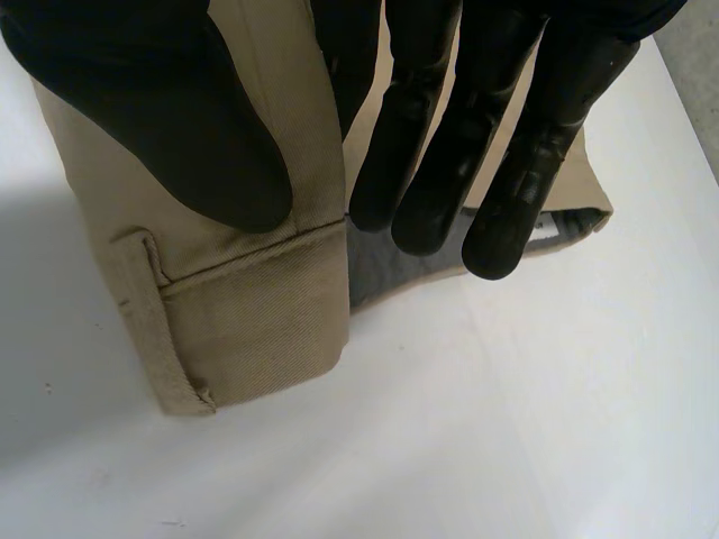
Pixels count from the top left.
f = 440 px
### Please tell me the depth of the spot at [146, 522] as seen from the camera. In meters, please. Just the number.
0.136

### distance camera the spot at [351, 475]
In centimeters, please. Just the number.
17.6

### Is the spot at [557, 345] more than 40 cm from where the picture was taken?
no

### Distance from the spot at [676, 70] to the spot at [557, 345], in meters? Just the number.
0.520

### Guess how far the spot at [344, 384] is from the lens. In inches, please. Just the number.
7.3

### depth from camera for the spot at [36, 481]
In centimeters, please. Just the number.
12.6

